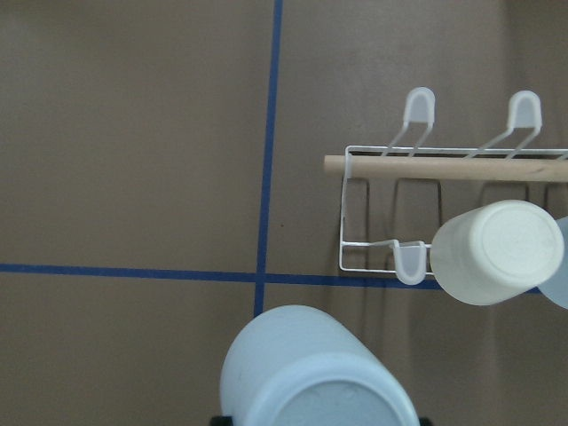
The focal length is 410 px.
what depth is the surface at (349, 191) at Answer: ~43.6 cm.
depth from camera for the surface at (508, 302) Answer: ~39.7 cm.
Let me know the depth of the surface at (174, 216). Answer: ~46.2 cm.
What's nearer the camera in this picture, the surface at (394, 275) or the surface at (504, 243)? Answer: The surface at (504, 243).
